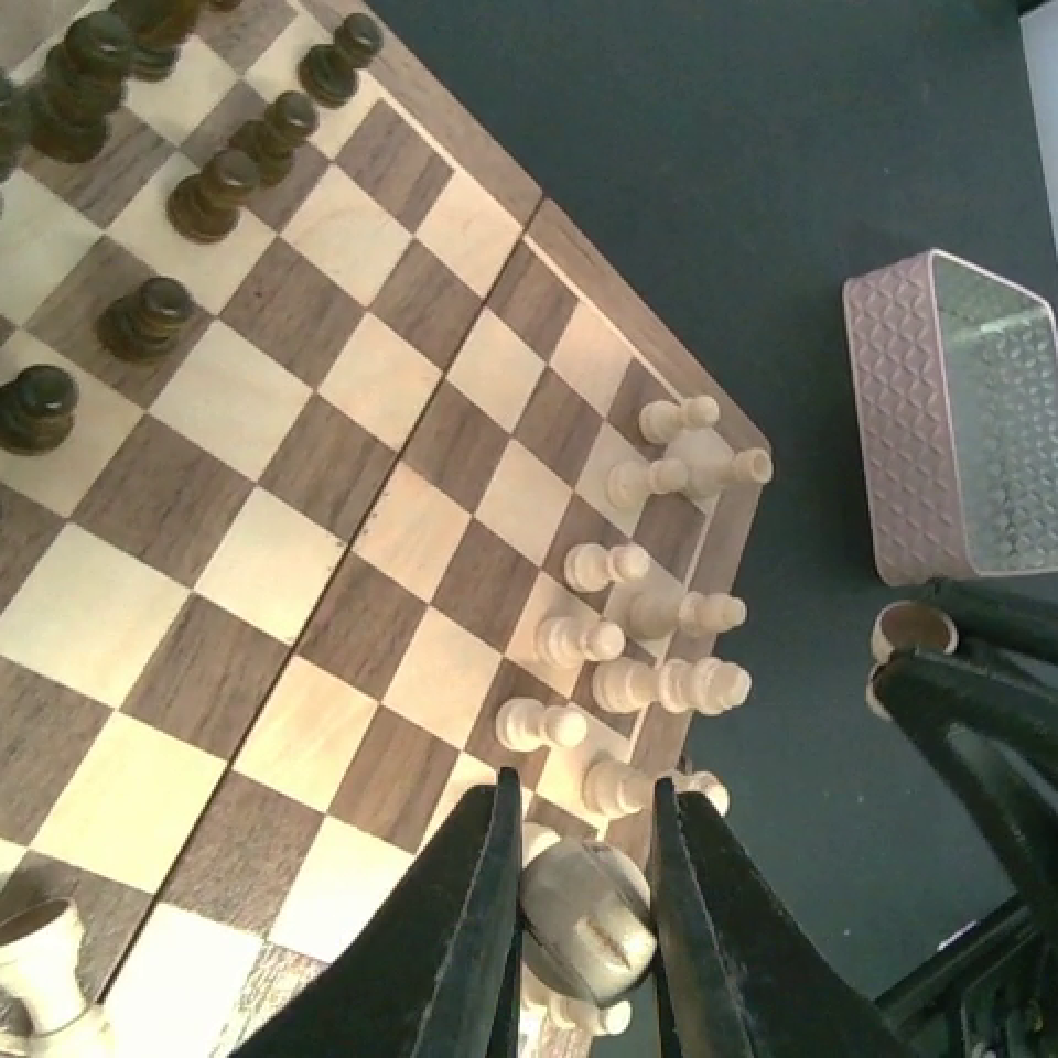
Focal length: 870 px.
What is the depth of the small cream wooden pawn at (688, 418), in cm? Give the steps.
True span ≈ 2.9 cm
Endpoints: (639, 425), (720, 414)
Span in the image = √((720 - 639)² + (425 - 414)²) = 82 px
Distance = focal length · true span / span in the image = 870 · 2.9 / 82 = 30.8 cm
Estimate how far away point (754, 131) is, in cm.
43.5
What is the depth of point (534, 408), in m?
0.279
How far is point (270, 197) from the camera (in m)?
0.227
